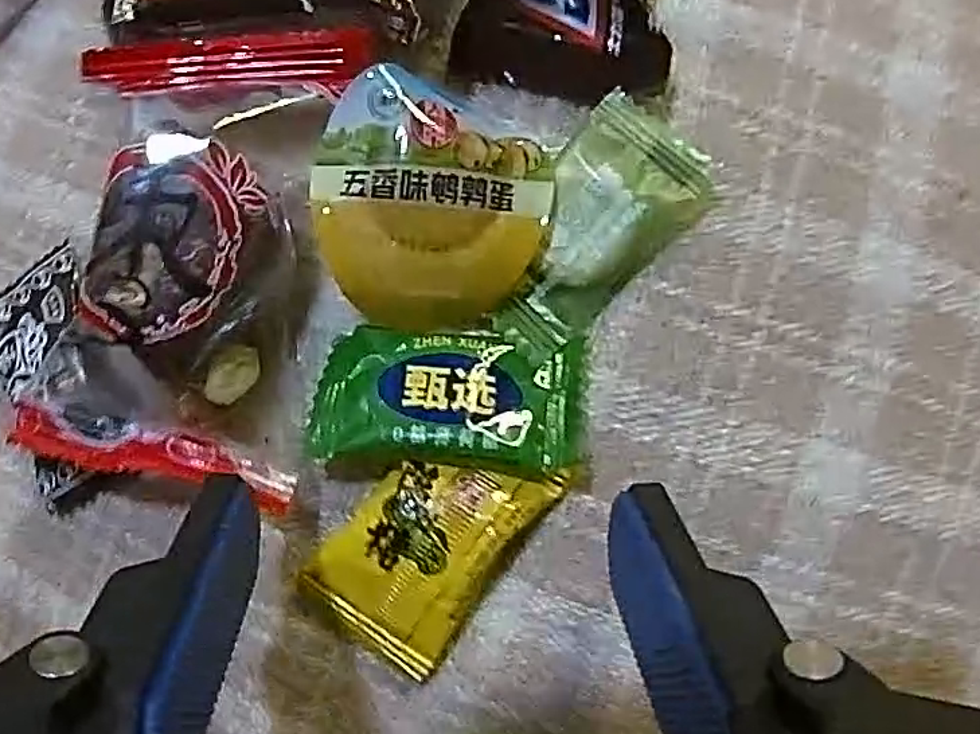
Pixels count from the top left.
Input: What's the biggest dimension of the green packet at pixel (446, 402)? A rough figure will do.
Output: ~5 cm
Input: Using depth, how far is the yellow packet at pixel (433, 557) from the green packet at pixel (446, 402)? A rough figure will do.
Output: ~3 cm
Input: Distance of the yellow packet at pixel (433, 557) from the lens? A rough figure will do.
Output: ~13 cm
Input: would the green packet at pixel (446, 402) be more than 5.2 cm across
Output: No
